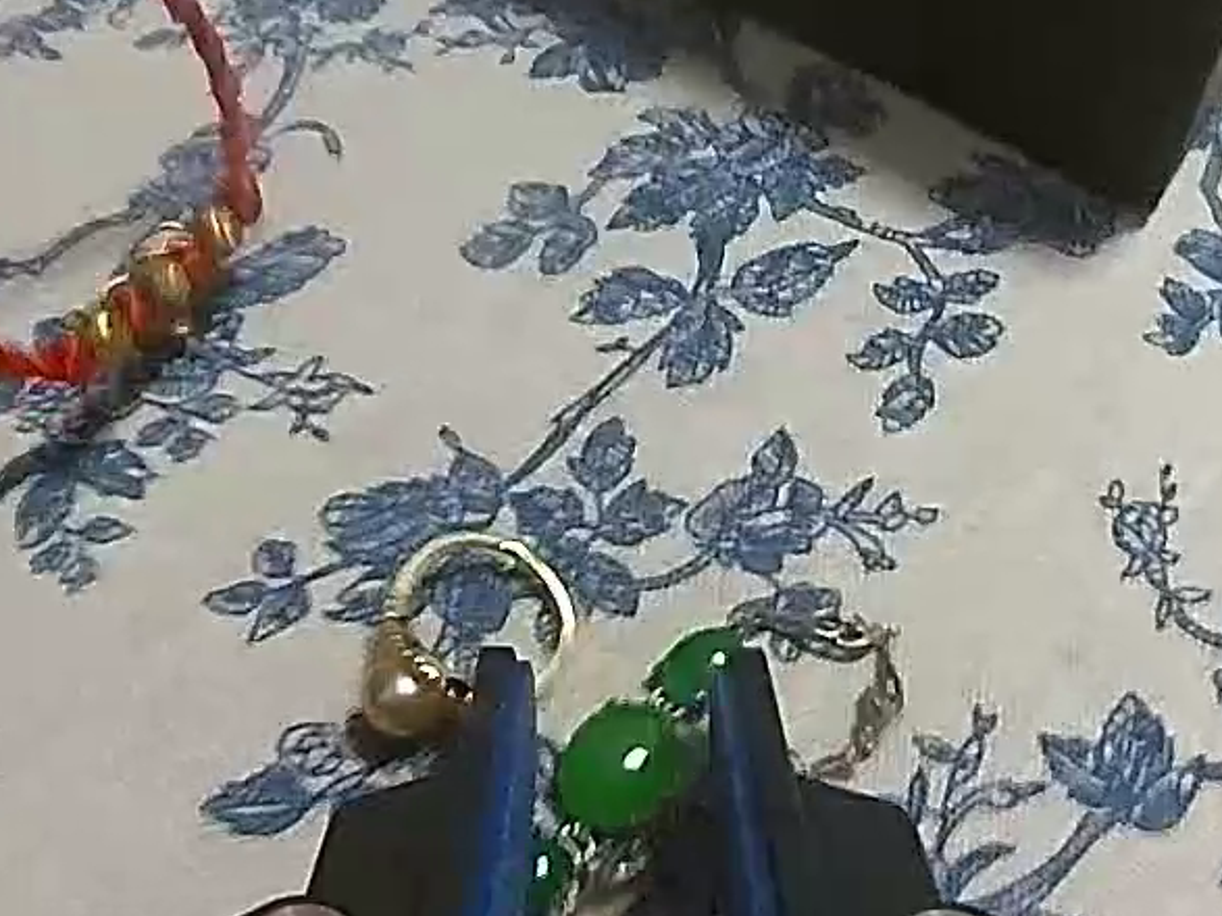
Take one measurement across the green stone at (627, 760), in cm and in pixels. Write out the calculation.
Real size: about 1.5 cm
Endpoints: (568, 820), (671, 717)
Apparent size = sqrt((671 - 568)^2 + (820 - 717)^2) = 146 px
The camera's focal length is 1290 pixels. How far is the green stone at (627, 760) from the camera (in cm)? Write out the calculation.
Depth = focal length * real size / apparent size = 1290 * 1.5 / 146 = 13.3 cm
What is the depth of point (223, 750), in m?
0.13
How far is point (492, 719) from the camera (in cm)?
11.0
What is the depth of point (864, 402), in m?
0.16
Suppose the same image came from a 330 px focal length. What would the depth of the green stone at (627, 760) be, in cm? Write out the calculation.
Depth = focal length * real size / apparent size = 330 * 1.5 / 146 = 3.4 cm
